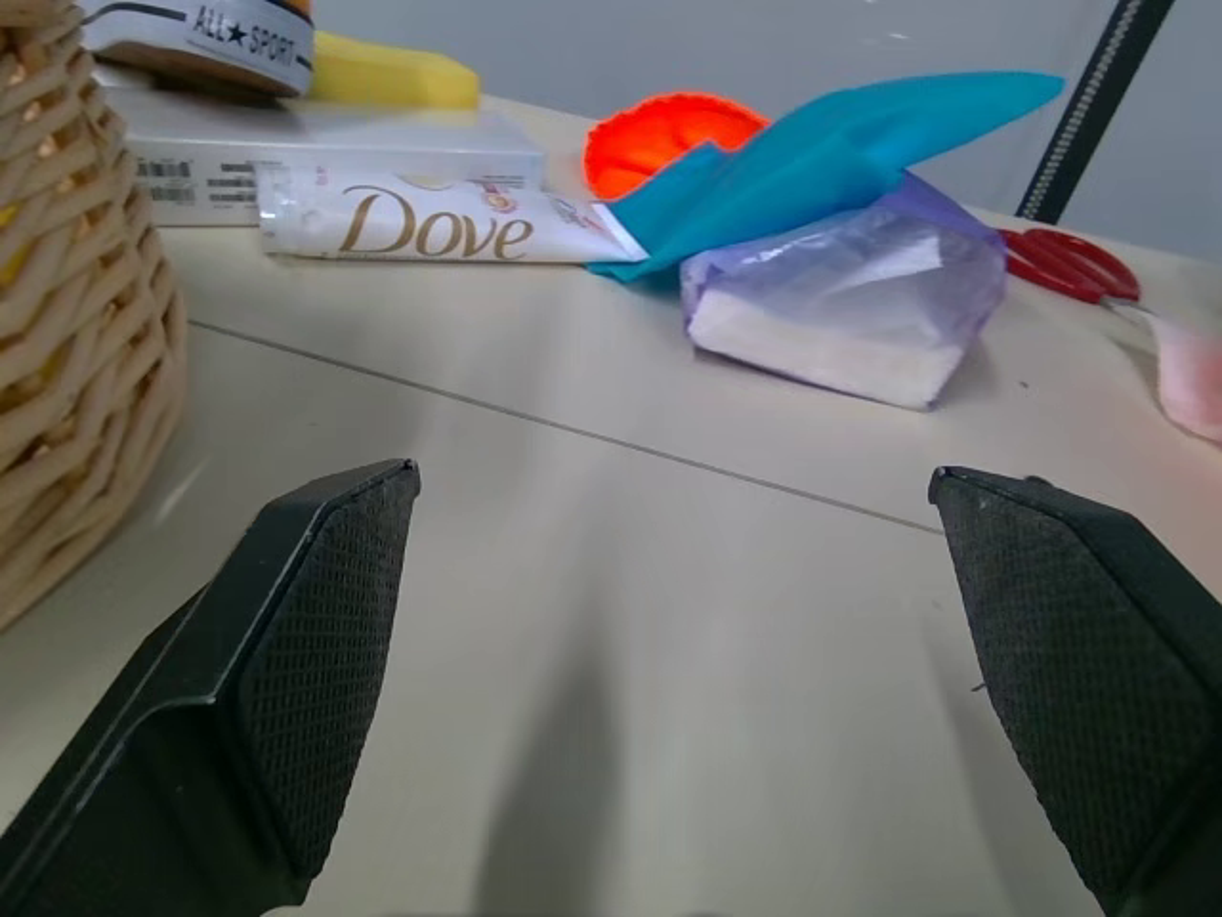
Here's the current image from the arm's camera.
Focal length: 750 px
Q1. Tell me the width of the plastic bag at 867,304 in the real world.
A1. About 60 millimetres

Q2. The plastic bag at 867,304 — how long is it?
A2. About 97 millimetres

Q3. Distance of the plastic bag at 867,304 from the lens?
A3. About 255 millimetres

